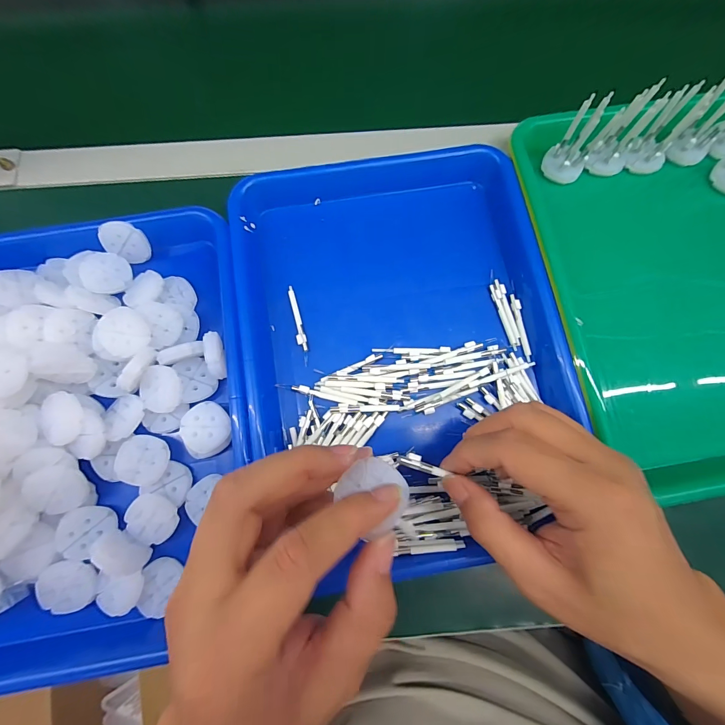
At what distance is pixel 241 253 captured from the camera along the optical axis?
0.284m

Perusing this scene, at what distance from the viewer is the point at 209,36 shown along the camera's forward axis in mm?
1075

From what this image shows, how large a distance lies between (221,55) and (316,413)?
1.464 meters

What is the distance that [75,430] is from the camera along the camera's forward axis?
0.821 ft

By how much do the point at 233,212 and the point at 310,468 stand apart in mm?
235

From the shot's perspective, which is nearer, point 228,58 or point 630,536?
point 630,536

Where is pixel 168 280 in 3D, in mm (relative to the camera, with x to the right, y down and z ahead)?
(-166, -70, 293)

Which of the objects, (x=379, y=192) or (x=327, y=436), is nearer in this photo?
(x=327, y=436)

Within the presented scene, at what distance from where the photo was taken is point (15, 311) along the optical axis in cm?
25.2

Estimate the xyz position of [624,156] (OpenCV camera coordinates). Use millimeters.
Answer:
(233, -184, 306)

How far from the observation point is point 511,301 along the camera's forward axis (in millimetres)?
294

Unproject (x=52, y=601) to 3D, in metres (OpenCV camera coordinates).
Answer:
(-0.216, 0.167, 0.240)

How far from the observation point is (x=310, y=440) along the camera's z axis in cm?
26.8

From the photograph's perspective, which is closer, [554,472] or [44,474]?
[554,472]

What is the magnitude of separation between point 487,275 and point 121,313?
0.297 meters

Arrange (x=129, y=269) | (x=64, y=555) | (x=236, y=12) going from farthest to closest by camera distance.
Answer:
(x=236, y=12), (x=129, y=269), (x=64, y=555)

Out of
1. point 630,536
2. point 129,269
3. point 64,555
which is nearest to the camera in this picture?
point 630,536

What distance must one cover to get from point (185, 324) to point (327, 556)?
0.227 m

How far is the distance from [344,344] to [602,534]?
206mm

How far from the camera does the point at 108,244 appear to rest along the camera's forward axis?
291 millimetres

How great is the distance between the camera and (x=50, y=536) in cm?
24.3

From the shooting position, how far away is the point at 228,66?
1.230m

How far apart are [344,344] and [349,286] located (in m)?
0.054
